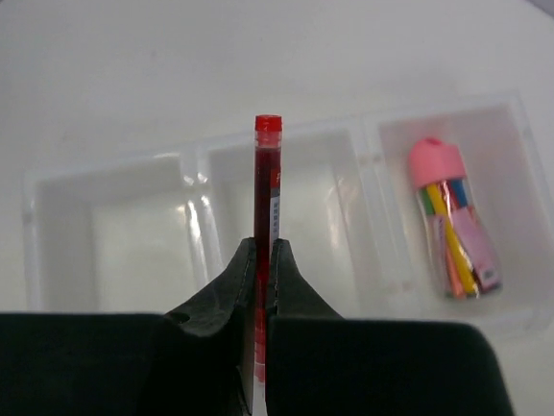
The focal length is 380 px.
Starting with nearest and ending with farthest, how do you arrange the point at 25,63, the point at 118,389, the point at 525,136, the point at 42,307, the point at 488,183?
the point at 118,389 → the point at 42,307 → the point at 525,136 → the point at 488,183 → the point at 25,63

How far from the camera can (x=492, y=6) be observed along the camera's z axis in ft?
1.218

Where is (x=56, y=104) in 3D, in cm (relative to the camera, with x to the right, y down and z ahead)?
(-20.6, -9.7, 34.9)

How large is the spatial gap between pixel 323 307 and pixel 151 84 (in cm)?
33.1

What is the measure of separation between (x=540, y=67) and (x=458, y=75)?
83mm

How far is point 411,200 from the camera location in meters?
0.328

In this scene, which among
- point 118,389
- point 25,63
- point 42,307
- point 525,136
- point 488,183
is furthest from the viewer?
point 25,63

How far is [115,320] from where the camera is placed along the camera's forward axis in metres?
0.034

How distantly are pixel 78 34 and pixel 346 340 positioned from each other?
42.5 cm

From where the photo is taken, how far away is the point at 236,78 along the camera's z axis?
35.4cm

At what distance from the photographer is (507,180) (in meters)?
0.280

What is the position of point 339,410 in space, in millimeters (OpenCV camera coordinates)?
(5, 16, 29)

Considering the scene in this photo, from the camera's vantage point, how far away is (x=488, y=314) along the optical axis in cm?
28.2

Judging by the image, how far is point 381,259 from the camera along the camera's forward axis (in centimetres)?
25.0

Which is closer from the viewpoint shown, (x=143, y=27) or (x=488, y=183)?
(x=488, y=183)

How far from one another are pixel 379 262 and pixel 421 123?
11.0 centimetres

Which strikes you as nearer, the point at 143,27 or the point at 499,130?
the point at 499,130

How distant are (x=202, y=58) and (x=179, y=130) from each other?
75mm

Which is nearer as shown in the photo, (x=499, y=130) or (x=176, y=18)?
(x=499, y=130)

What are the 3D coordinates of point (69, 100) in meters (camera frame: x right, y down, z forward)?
(-0.194, -0.101, 0.350)

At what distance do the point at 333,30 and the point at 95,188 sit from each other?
0.864 feet

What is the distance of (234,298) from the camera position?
0.284 ft

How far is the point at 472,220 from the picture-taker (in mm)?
291
